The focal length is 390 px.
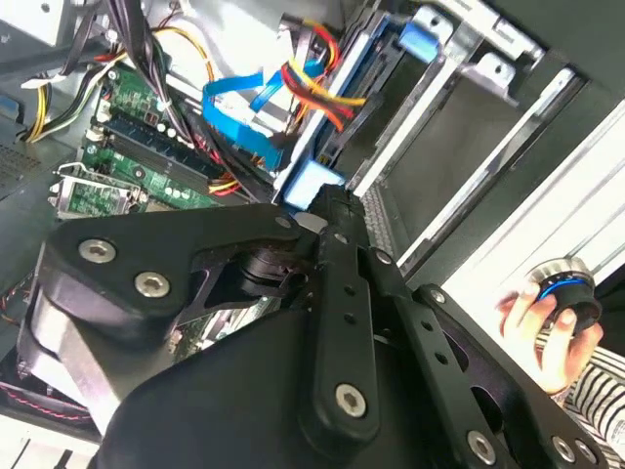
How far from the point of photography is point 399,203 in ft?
0.988

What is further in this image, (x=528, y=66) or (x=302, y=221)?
(x=528, y=66)

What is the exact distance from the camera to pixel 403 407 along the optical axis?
75mm

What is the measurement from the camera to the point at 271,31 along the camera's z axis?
30.4 centimetres

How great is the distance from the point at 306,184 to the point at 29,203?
250 millimetres

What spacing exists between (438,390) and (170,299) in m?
0.053

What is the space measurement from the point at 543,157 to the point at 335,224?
10.8cm

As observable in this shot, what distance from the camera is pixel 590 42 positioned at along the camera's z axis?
14.8 cm

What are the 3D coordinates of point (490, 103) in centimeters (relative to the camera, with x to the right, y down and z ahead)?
(10.9, -7.9, 23.3)

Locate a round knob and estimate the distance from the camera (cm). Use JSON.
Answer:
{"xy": [562, 287], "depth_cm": 39.3}

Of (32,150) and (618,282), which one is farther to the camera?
(618,282)

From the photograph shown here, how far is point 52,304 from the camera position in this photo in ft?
0.216

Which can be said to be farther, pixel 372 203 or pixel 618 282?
pixel 618 282

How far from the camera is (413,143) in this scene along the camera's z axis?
1.110 feet

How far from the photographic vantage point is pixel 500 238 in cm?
40.3

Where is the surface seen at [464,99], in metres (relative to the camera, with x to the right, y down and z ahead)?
(0.110, -0.096, 0.277)

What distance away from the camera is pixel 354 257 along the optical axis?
114 millimetres

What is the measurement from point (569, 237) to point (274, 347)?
0.426m
